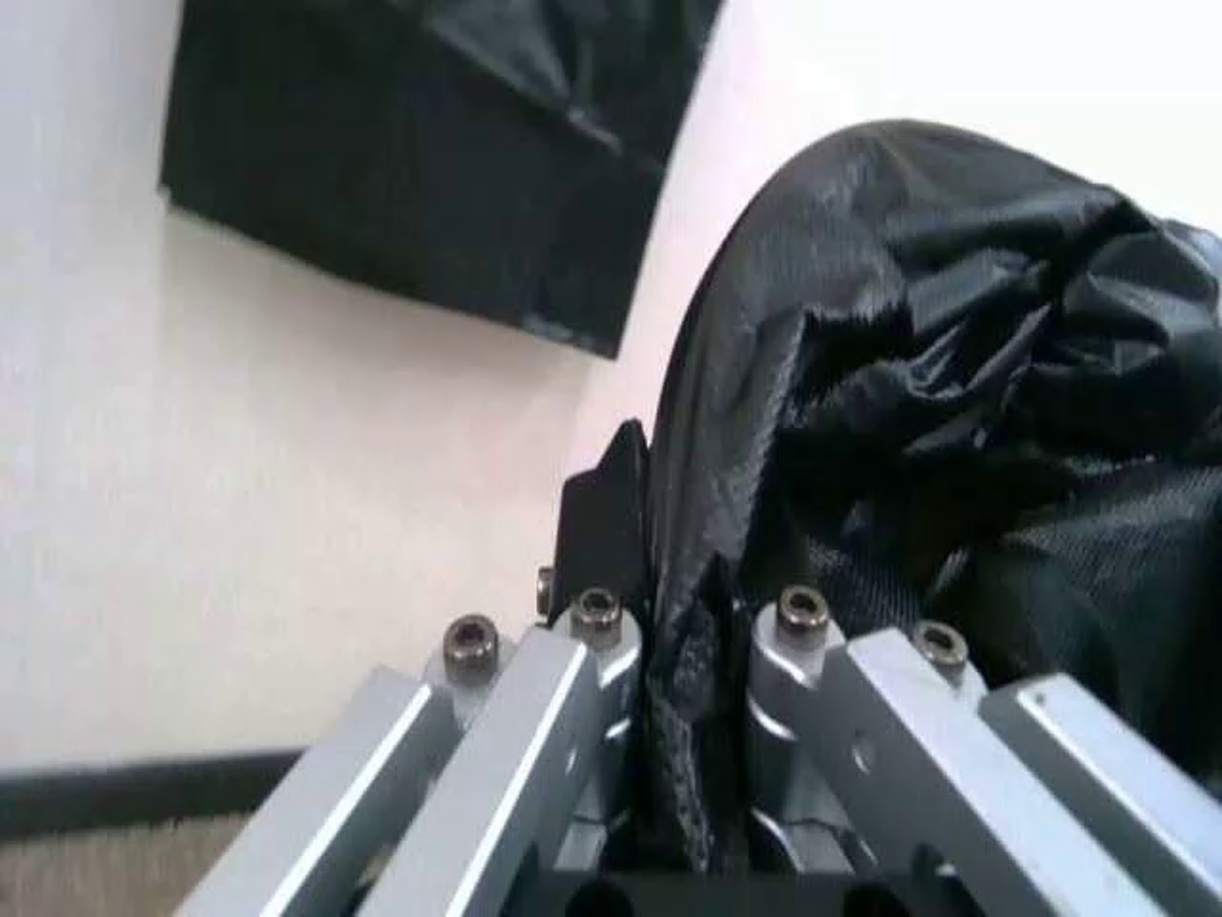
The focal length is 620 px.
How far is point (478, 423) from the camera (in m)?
0.51
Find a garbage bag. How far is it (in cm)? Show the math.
Position in the image: (461, 153)
Edges: (179, 37), (660, 177)
Span in the image = √((660 − 179)² + (177 − 37)²) = 501 px
True span ≈ 29.3 cm
Depth = focal length × true span ÷ span in the image = 620 × 29.3 ÷ 501 = 36.3 cm
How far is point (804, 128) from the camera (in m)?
0.53
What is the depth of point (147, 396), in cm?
38.6
